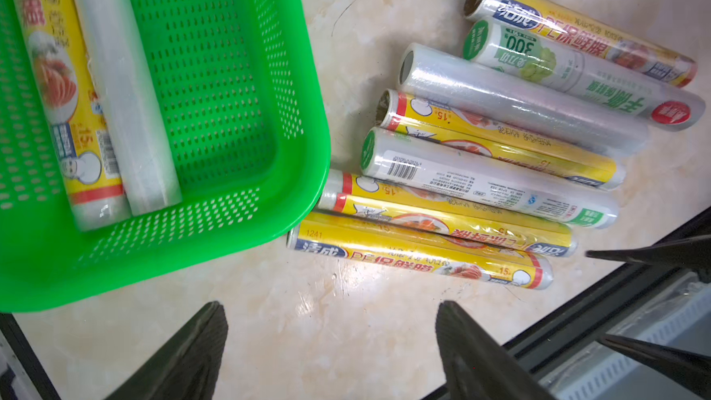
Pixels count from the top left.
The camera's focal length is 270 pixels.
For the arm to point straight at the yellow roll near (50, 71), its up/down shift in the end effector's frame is 5.4 centimeters up.
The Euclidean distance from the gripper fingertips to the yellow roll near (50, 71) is 26.9 centimeters.
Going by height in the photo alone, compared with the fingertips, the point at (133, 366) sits lower.
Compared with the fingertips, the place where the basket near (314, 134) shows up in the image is higher.
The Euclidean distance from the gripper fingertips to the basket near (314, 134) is 12.8 centimeters.
